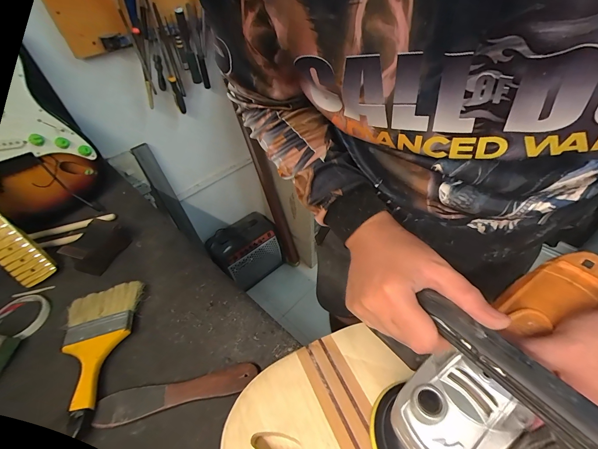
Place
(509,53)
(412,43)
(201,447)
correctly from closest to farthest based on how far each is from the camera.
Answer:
1. (509,53)
2. (412,43)
3. (201,447)

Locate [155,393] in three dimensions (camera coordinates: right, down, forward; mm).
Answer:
(-201, 236, 390)

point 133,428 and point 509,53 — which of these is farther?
point 133,428

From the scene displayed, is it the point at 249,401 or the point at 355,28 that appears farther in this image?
the point at 249,401

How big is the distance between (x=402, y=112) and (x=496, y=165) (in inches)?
3.83

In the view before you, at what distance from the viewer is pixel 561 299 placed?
0.290 metres

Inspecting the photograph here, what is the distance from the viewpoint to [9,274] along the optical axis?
50.3cm

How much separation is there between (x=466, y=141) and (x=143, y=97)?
2.986ft

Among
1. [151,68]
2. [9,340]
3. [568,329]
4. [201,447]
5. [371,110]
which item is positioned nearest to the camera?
[371,110]

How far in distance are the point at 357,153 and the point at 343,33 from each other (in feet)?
0.497

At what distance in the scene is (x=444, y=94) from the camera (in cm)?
19.2

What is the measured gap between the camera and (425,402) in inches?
10.25

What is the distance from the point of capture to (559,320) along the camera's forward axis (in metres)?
0.272

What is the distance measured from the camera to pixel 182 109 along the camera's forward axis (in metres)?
0.913

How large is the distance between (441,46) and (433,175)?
0.401 ft

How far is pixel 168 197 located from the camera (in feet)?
3.373

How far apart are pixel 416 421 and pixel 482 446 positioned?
51 millimetres

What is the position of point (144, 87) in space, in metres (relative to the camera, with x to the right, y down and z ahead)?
(-0.460, -0.409, 0.831)

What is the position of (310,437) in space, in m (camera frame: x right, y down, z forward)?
(0.014, 0.250, 0.327)

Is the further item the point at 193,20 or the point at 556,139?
the point at 193,20

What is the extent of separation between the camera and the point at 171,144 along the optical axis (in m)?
0.938

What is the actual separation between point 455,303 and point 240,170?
3.737 feet

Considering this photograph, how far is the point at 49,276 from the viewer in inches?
21.04
